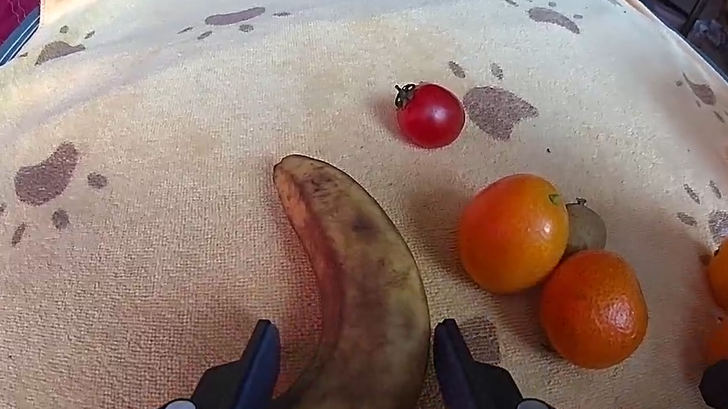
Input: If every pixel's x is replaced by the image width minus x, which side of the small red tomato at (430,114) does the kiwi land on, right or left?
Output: left
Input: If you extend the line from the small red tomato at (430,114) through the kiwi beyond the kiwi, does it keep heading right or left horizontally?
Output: right
